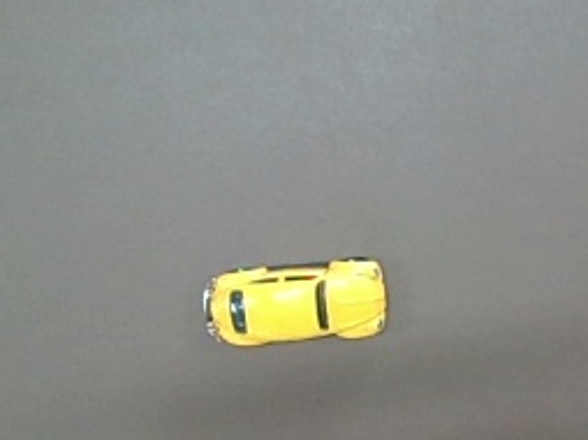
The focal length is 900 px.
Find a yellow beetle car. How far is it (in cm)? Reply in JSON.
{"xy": [255, 306], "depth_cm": 53.1}
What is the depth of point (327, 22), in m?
0.535
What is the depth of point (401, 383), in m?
0.571
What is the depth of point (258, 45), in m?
0.536
